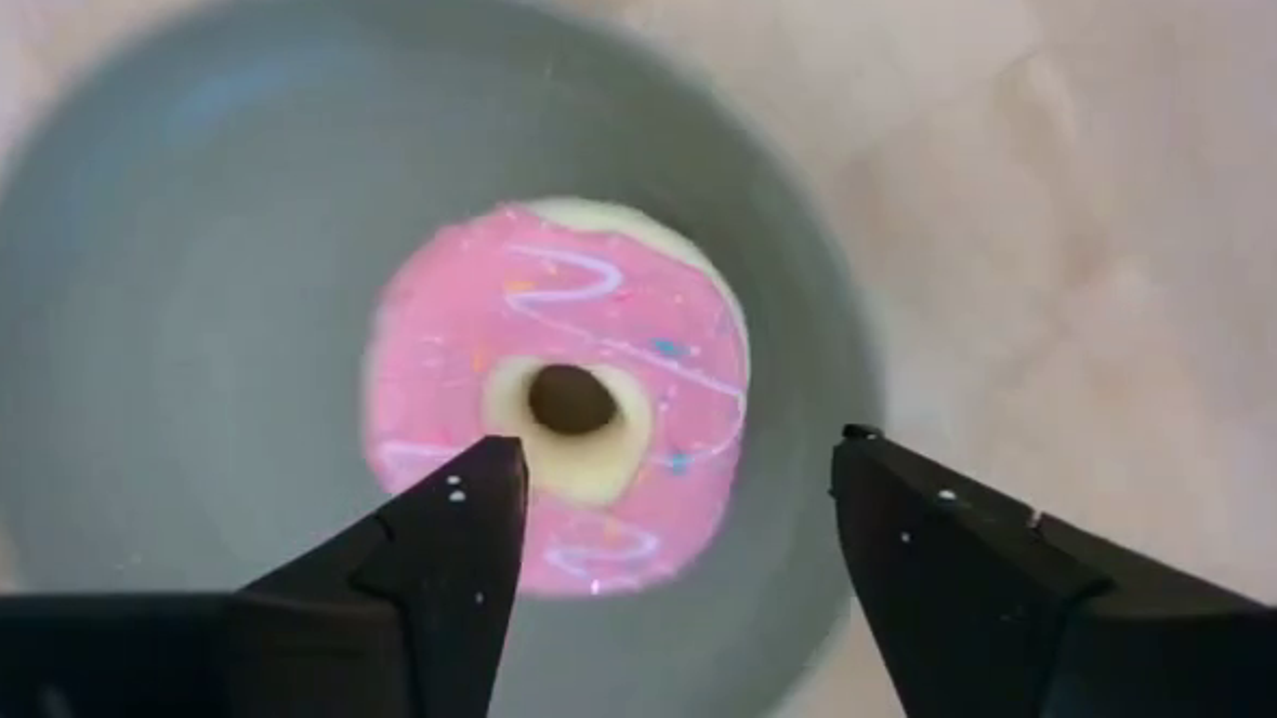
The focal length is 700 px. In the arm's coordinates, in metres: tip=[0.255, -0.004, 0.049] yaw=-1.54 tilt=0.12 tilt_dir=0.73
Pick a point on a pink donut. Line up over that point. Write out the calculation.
Pink donut: pixel (561, 392)
Going straight down, the gripper lands at: (676, 396)
Error right in the picture: about -0.023 m
Error up in the picture: about -0.003 m
Picture right, in the arm's axes = (cos(yaw), sin(yaw)) = (cos(-1.54), sin(-1.54)) = (0.031, -1.000)
Picture up, in the arm's axes = (-sin(yaw), cos(yaw)) = (1.000, 0.031)
Move = error right * picture right + error up * picture up = -0.023 * (0.031, -1.000) + (-0.003) * (1.000, 0.031) = (-0.004, 0.023) m
Target = tip + move = (0.255, -0.004) + (-0.004, 0.023) = (0.251, 0.019) m
Distance to move = sqrt((-0.004)^2 + 0.023^2) = 0.023 m
Lined up already (within 0.02 m)? 0.023 >= 0.02, so no
